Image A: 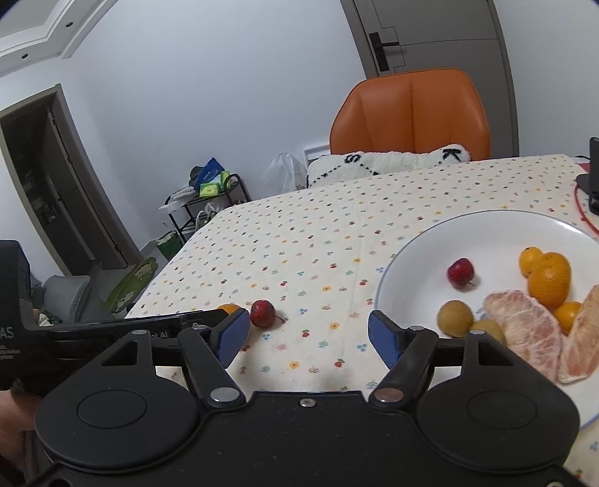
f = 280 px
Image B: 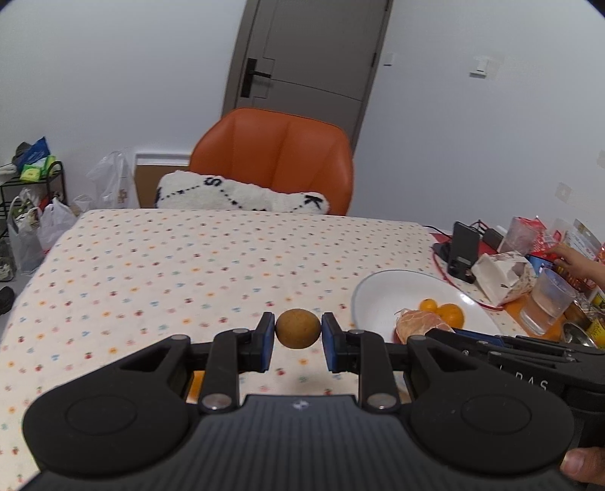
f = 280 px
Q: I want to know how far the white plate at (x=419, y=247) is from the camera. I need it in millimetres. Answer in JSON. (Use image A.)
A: {"estimate_mm": 227}
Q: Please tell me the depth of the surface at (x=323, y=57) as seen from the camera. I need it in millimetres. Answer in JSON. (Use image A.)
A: {"estimate_mm": 1350}
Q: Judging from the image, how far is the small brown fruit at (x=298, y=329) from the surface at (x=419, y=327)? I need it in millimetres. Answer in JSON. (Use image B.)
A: {"estimate_mm": 112}
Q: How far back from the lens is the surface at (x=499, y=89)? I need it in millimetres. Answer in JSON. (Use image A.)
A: {"estimate_mm": 1159}
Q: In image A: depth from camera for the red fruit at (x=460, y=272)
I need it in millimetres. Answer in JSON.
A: {"estimate_mm": 200}
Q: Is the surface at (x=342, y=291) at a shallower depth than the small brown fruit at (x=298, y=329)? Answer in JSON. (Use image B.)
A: {"estimate": false}
